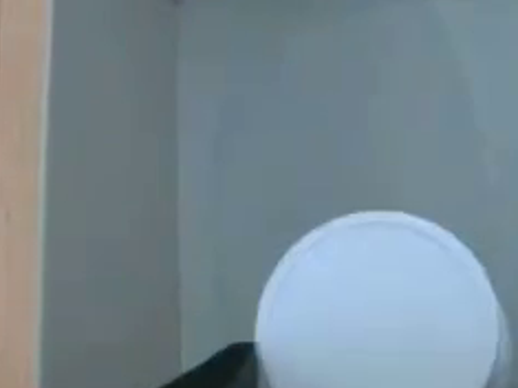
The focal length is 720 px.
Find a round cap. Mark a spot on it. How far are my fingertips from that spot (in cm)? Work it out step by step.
Where the fingertips would meet: at (405, 370), depth ≈ 10.9 cm
Round cap: at (380, 307), depth ≈ 9.7 cm
Ahead = object depth − fingertip depth = 9.7 − 10.9 = -1.2 cm
Right of the fingertips ≈ -0.5 cm
Down from the fingertips ≈ -1.0 cm
Distance = √(ahead² + right² + down²) = √((-1.2)² + (-0.5)² + (-1.0)²) = 1.6 cm
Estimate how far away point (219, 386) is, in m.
0.088
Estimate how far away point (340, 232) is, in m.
0.102
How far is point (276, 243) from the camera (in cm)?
18.4
